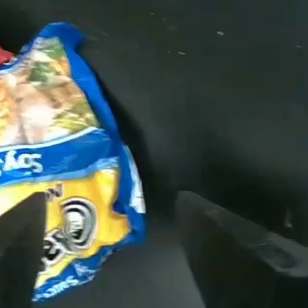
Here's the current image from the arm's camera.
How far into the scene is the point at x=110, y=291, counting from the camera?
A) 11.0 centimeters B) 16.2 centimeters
B

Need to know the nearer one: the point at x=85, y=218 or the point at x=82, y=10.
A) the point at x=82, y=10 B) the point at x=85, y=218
B

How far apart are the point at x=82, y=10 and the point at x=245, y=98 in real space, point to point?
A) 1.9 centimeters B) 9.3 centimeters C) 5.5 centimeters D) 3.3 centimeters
B

